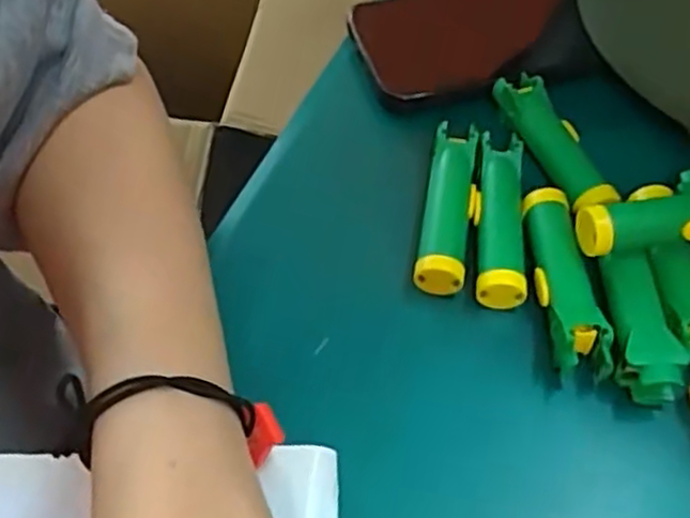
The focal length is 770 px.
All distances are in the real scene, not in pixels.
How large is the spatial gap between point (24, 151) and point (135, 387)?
0.11 metres

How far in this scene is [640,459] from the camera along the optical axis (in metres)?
0.28

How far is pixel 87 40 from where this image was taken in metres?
0.28

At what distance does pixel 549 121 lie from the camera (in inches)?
13.63

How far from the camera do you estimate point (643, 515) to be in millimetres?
270

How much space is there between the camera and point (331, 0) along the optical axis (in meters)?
0.89

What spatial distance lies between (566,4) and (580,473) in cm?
27.1

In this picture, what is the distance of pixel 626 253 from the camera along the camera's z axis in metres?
0.29

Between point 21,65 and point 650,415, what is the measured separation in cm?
25.1

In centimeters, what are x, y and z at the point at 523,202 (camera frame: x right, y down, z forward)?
(7.5, -2.3, 32.0)

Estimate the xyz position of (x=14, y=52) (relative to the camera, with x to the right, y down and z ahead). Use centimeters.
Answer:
(-10.8, -6.7, 25.3)

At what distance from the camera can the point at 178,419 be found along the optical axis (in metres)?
0.21

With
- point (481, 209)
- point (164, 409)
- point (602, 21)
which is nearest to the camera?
point (164, 409)

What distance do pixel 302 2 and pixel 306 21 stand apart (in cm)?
2.5

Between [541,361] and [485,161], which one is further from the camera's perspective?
[485,161]

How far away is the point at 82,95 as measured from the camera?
27.8 centimetres

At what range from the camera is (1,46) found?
25.3cm

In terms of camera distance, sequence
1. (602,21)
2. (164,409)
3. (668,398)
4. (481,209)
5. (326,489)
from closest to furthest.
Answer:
1. (164,409)
2. (326,489)
3. (668,398)
4. (481,209)
5. (602,21)

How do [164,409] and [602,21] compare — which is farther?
[602,21]

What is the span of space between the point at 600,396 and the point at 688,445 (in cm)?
3.4

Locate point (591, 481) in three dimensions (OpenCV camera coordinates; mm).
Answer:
(90, 81, 280)

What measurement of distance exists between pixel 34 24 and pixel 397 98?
0.552 feet

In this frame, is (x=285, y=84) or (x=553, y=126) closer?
(x=553, y=126)
